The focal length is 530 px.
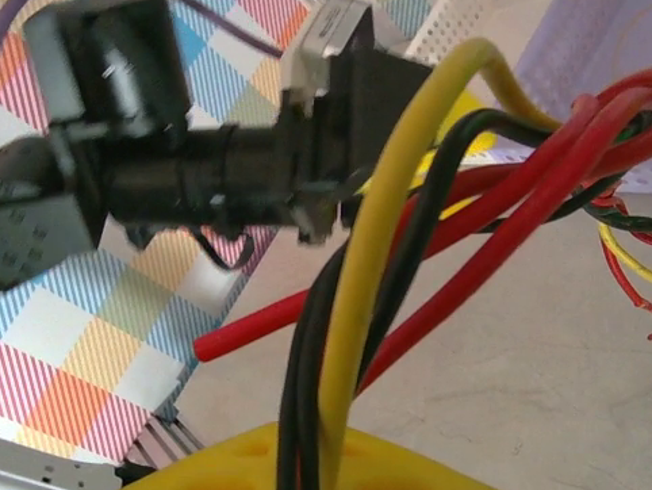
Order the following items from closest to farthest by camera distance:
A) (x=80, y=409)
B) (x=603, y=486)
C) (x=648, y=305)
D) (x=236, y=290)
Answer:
(x=603, y=486), (x=648, y=305), (x=80, y=409), (x=236, y=290)

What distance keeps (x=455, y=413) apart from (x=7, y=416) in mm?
598

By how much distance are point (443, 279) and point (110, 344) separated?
1.639ft

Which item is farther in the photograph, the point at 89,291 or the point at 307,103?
the point at 89,291

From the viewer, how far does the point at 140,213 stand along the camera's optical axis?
0.904ft

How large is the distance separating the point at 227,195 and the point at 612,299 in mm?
314

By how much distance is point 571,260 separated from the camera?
1.499 ft

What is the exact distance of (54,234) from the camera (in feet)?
0.850

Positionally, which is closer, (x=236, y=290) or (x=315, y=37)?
(x=315, y=37)

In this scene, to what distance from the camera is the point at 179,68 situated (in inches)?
9.80

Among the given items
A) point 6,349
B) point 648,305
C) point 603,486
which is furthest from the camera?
point 6,349

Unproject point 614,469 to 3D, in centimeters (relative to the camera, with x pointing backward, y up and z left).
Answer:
(-34.8, -14.4, -18.5)

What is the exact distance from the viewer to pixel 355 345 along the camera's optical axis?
0.198 ft

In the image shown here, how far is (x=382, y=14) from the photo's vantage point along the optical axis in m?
0.896

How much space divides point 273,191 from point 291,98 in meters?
0.045

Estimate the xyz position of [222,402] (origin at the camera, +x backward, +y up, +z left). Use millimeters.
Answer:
(-695, -209, 137)

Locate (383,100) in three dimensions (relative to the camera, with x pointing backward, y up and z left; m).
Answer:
(-0.218, 0.059, -0.023)

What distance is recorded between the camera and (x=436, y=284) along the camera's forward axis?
545 mm

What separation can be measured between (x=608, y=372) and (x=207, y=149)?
0.318 m

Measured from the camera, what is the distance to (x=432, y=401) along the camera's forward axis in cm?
47.3

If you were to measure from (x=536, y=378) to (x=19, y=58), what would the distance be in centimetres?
70.4

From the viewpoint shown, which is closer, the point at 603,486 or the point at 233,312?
the point at 603,486

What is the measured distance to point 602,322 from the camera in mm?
408
